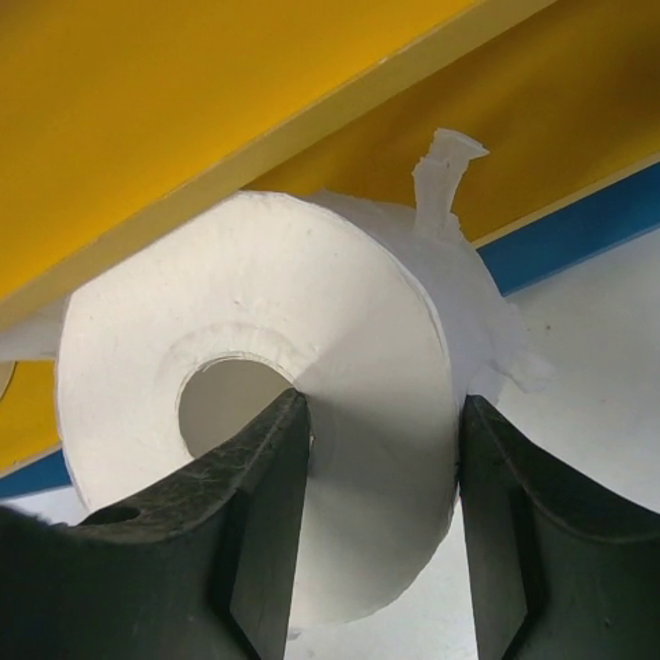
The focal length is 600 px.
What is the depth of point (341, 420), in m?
0.14
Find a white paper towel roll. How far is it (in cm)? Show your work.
Location: (275, 299)
Edge pixels: (241, 192), (364, 615)
Apparent size = sqrt((364 - 241)**2 + (615 - 192)**2) = 441 px
Physical size ~ 10.4 cm
Depth = focal length * physical size / apparent size = 600 * 10.4 / 441 = 14.1 cm
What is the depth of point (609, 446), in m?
0.35
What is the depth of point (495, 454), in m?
0.10
